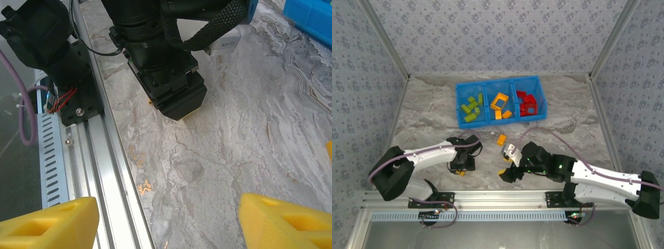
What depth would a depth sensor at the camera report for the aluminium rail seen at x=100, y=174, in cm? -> 29 cm.
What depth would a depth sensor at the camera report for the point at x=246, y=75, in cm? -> 31 cm.
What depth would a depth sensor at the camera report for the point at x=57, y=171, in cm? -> 30 cm.
